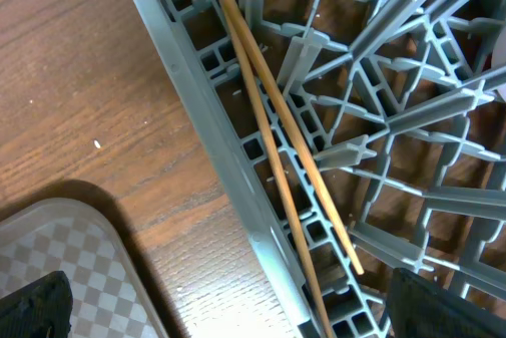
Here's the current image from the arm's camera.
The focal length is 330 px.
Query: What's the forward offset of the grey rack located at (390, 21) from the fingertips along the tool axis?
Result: 0.111 m.
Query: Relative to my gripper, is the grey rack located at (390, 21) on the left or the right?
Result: Right.
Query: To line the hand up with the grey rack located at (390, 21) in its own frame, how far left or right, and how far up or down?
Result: Right 0.085 m and up 0.076 m.
